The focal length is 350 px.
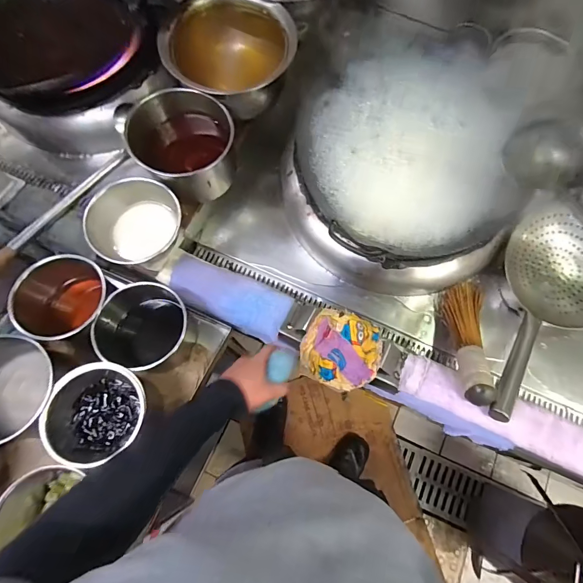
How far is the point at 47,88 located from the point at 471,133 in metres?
0.897

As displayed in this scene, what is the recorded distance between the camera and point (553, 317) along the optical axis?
0.666 meters

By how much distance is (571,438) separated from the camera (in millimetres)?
558

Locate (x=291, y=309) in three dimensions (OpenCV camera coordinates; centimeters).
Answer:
(0.4, 3.6, 70.1)

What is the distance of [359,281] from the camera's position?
77.2 centimetres

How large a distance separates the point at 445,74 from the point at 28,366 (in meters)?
0.965

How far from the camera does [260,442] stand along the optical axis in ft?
4.488

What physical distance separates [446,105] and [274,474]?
690mm

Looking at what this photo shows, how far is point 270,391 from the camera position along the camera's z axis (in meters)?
0.552

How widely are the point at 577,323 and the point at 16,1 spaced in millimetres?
1440

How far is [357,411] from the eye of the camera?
137.7 cm

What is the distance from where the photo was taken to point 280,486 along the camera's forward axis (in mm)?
348

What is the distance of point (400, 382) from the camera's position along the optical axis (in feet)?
2.076

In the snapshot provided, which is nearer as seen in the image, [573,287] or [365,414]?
[573,287]

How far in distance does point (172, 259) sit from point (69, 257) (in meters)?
0.181

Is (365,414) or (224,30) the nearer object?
(224,30)

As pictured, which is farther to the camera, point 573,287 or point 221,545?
point 573,287

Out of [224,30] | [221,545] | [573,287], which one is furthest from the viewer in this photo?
[224,30]

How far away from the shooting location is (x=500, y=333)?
0.726 m

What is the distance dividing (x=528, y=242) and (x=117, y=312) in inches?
33.48

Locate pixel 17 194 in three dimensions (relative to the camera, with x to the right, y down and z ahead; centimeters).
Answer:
(-58.8, -21.0, 84.1)

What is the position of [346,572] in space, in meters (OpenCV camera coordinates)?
(0.042, 0.207, 0.254)

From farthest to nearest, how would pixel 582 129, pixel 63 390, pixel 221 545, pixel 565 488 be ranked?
1. pixel 565 488
2. pixel 63 390
3. pixel 582 129
4. pixel 221 545
